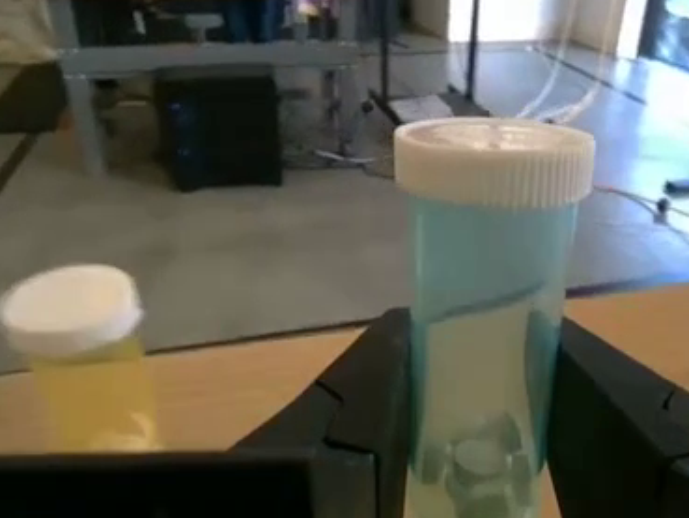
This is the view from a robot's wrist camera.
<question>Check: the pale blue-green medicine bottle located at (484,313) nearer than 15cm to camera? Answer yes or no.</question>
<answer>yes</answer>
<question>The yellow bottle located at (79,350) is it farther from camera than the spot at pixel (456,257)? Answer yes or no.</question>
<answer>yes</answer>
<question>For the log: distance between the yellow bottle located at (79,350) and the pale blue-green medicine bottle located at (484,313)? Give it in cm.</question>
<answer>Straight-line distance, the yellow bottle located at (79,350) to the pale blue-green medicine bottle located at (484,313): 9.6cm.</answer>
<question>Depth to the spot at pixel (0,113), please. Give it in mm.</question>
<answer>Seen from the camera, the spot at pixel (0,113) lies at a depth of 3554mm.</answer>
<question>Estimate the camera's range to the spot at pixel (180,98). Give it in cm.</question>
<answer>The range from the camera to the spot at pixel (180,98) is 238.3cm.</answer>
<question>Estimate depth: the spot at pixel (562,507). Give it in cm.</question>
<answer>The camera sees the spot at pixel (562,507) at a depth of 8.4cm.</answer>
